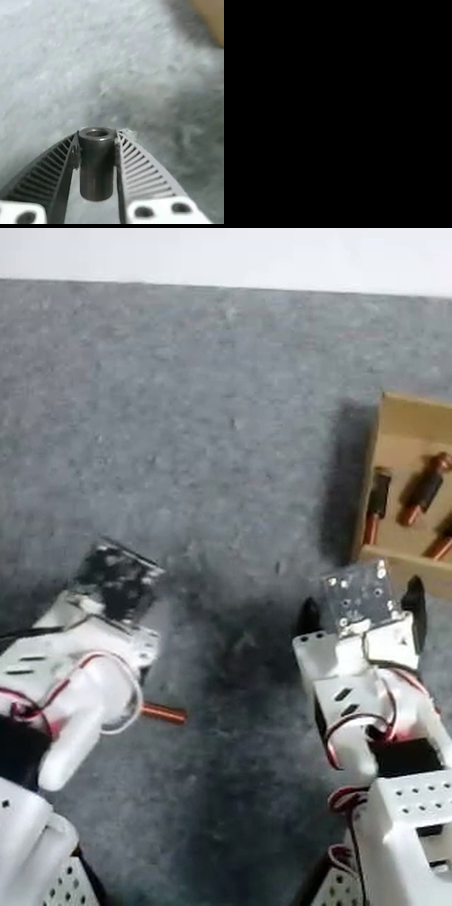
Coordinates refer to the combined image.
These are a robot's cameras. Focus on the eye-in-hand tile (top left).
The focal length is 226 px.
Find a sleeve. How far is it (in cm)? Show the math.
Pixel: (96, 164)
Opposite edges: (96, 127), (96, 201)
Span in the image = 201 - 127 = 74 px
True span: about 4.1 cm
Distance from the camera = focal length * true span / span in the image = 226 * 4.1 / 74 = 12.5 cm
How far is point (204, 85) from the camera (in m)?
0.21
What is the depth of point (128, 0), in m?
0.28
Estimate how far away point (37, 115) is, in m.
0.22
